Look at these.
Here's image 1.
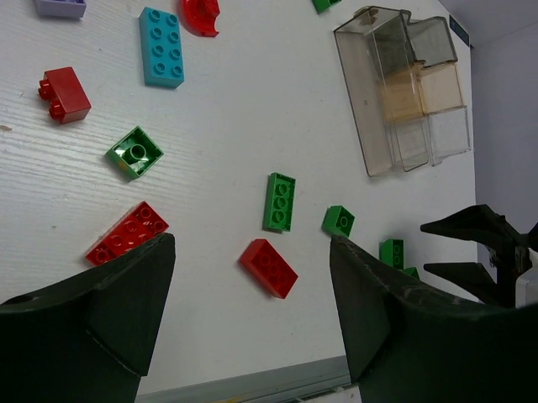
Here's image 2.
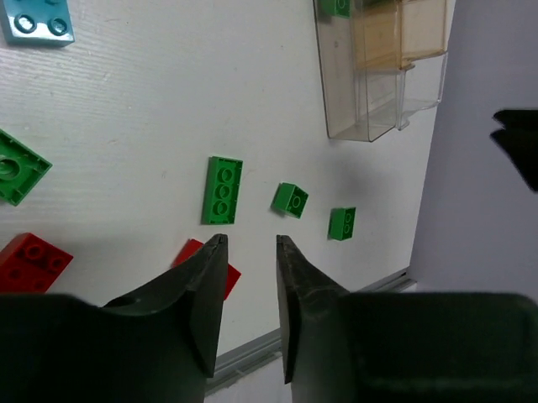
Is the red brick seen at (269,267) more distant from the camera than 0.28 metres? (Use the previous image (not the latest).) Yes
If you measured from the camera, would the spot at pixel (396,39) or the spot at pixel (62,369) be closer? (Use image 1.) The spot at pixel (62,369), by the look of it.
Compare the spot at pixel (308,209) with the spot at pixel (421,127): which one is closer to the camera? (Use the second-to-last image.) The spot at pixel (308,209), it seems.
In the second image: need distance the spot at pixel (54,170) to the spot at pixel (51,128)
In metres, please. Estimated: 0.028 metres.
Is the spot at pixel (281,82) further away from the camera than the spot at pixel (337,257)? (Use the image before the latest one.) Yes
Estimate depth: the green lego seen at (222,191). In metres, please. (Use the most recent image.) 0.318 metres, roughly.
